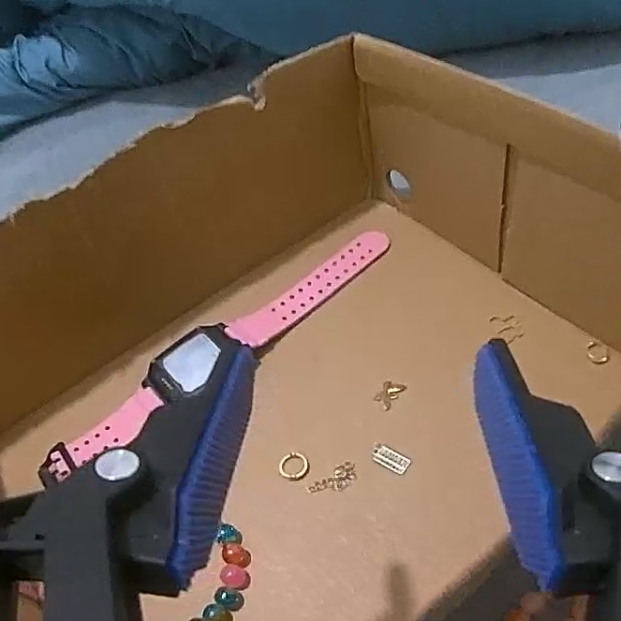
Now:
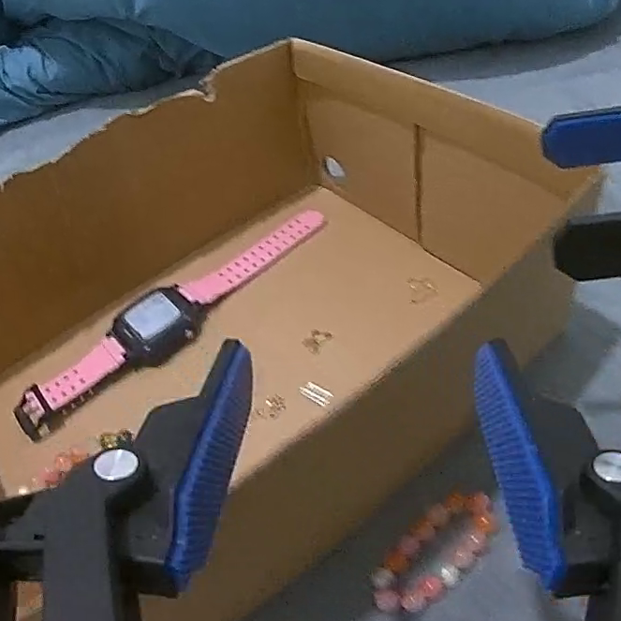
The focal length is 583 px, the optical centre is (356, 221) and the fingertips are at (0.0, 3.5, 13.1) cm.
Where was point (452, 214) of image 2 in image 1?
[538, 241]
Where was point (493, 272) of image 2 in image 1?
[586, 310]
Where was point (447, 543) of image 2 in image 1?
out of view
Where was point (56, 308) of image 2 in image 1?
[82, 346]
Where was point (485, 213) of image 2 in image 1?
[583, 246]
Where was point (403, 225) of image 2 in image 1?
[481, 252]
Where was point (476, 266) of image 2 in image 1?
[565, 303]
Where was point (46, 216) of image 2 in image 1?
[65, 244]
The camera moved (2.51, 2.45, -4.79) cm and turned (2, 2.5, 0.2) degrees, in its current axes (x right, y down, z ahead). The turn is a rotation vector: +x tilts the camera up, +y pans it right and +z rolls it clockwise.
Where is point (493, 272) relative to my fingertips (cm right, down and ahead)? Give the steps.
In image 1: (586, 310)
Lens distortion: too large to triangulate
Depth ~ 32.4 cm
Right of the camera ~ 7.8 cm
Down from the camera ~ 2.9 cm
From the fingertips = (right, down, depth) - fingertips = (7.8, 2.9, 32.4) - (0.0, 3.5, 13.1) = (7.8, -0.6, 19.3) cm
Would the fingertips close on that exact spot? no
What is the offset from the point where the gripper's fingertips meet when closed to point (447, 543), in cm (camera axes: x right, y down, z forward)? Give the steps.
In image 1: out of view, so can't triangulate
Depth ~ 21.5 cm
Right of the camera ~ 3.8 cm
Down from the camera ~ 13.5 cm
From the fingertips = (right, down, depth) - fingertips = (3.8, 13.5, 21.5) - (0.0, 3.5, 13.1) = (3.8, 10.0, 8.4) cm
Would the fingertips close on that exact spot? no
